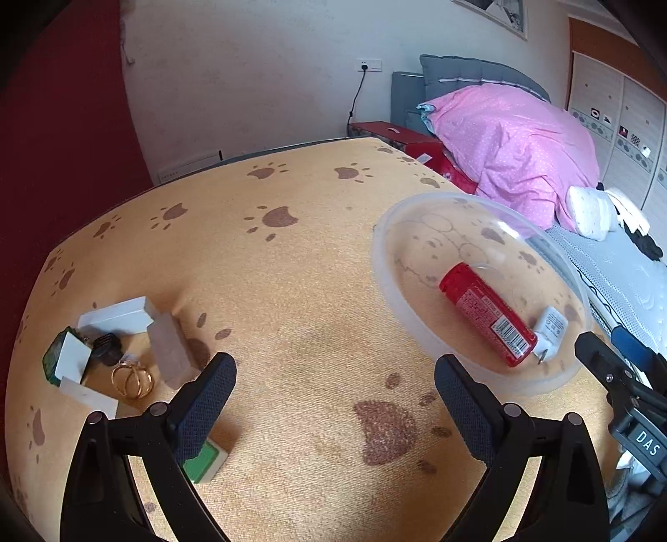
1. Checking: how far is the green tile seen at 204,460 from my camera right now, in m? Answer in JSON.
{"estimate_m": 0.106}
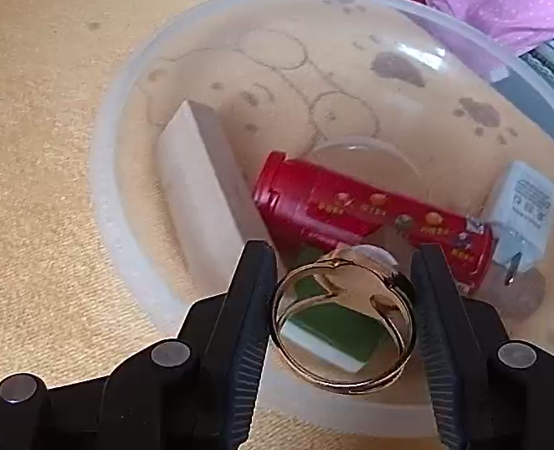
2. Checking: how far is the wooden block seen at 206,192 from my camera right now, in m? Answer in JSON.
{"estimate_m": 0.180}
